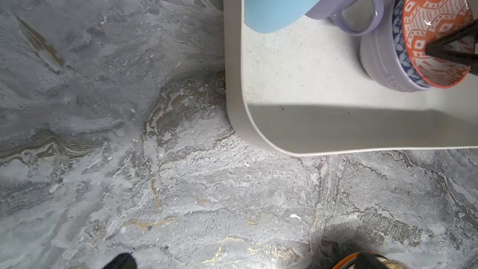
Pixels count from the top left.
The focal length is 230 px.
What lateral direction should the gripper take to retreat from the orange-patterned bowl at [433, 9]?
Left
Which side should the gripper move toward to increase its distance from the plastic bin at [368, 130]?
Left
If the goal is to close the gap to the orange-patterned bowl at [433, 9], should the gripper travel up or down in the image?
Up
